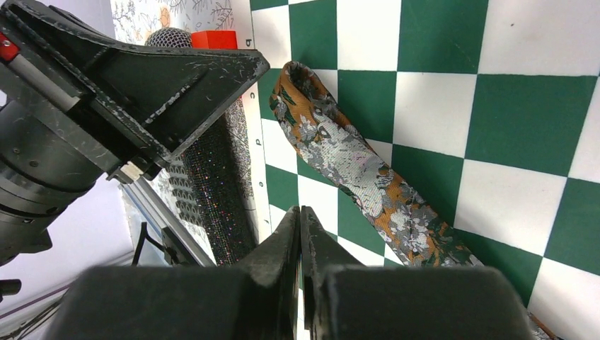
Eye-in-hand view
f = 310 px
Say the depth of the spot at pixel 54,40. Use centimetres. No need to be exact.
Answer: 15
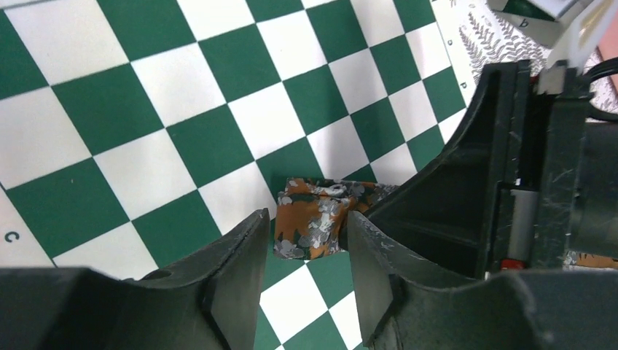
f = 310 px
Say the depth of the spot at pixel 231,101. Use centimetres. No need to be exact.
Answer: 18
